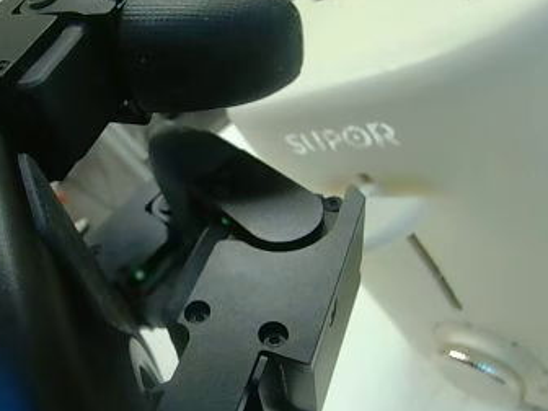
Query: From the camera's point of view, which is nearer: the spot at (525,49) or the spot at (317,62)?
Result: The spot at (525,49).
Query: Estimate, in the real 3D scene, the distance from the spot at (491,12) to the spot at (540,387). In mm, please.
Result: 126 millimetres.
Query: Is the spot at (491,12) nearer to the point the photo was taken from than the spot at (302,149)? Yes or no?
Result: Yes.
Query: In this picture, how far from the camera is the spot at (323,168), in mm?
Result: 151 millimetres.
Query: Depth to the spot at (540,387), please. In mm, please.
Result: 173 millimetres.
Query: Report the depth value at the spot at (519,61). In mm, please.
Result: 104 millimetres.
